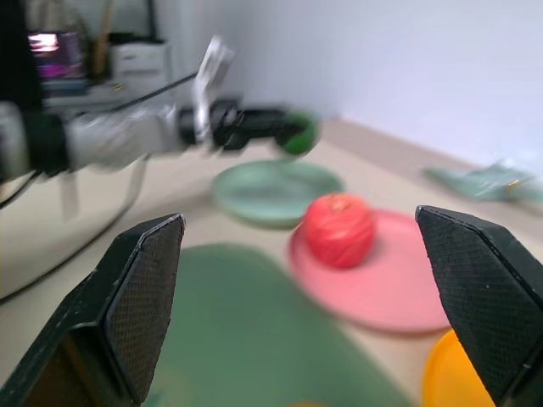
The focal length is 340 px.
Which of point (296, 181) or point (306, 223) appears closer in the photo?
point (306, 223)

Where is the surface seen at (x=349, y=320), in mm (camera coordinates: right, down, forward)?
(70, 101, 285)

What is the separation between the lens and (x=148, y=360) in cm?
7.1

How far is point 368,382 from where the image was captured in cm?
23.5

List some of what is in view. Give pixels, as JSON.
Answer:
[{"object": "pink plate", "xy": [382, 288]}]

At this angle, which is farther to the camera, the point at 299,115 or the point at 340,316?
the point at 299,115

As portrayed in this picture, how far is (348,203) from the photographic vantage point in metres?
0.344

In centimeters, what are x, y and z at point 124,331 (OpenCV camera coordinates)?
(-2.7, 2.4, 6.2)

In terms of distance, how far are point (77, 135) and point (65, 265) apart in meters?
0.135

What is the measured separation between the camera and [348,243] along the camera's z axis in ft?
1.076

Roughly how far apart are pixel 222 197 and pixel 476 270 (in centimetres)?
40.7

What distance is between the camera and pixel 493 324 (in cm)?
6.8

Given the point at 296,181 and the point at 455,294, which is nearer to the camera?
the point at 455,294

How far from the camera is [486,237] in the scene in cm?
7.2

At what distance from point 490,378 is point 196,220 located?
0.384m

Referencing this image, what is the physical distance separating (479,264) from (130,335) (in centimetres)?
7.4

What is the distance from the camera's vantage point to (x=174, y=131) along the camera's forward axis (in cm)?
38.3

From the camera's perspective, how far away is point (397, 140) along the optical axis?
2.521ft
